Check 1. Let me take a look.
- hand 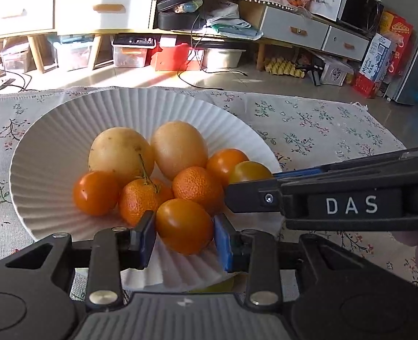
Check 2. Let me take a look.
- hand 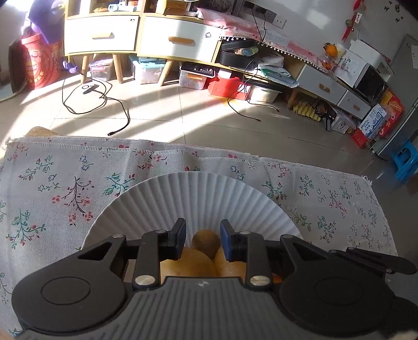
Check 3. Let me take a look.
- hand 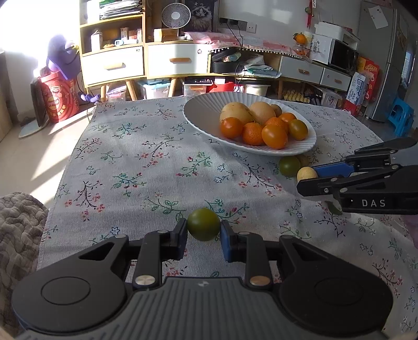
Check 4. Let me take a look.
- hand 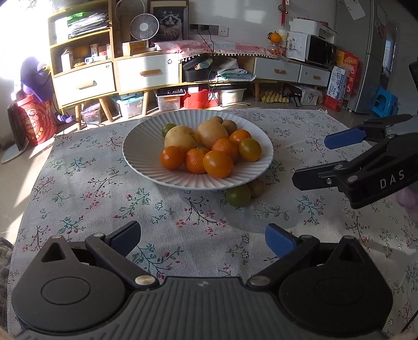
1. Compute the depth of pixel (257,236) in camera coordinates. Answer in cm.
~15.3cm.
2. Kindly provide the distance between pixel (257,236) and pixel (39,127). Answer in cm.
~108.1cm.
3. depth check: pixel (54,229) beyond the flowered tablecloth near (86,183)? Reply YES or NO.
NO.
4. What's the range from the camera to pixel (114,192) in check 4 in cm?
~18.1cm.
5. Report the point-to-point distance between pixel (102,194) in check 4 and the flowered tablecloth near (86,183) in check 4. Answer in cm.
~3.0cm.
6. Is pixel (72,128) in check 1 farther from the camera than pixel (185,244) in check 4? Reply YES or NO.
YES.
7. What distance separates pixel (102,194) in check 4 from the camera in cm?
~17.9cm.
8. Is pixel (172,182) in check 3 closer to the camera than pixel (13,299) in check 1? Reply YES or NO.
NO.
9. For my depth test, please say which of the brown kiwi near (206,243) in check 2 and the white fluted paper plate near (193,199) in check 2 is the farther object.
The white fluted paper plate.
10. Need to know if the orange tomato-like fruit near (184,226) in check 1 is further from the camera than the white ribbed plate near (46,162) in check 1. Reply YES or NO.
NO.
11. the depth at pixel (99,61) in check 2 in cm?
~61.4cm.
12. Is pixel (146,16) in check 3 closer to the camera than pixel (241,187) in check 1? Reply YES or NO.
NO.
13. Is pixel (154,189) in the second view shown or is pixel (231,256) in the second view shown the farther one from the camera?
Pixel (154,189) in the second view shown.
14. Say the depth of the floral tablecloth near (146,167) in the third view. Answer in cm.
~18.1cm.
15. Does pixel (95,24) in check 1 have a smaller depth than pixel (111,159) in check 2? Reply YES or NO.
NO.
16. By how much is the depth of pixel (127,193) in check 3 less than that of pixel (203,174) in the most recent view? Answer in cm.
4.0cm.
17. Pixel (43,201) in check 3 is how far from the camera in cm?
~43.6cm.
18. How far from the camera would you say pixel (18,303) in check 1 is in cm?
~4.8cm.
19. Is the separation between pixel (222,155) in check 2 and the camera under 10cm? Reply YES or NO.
NO.
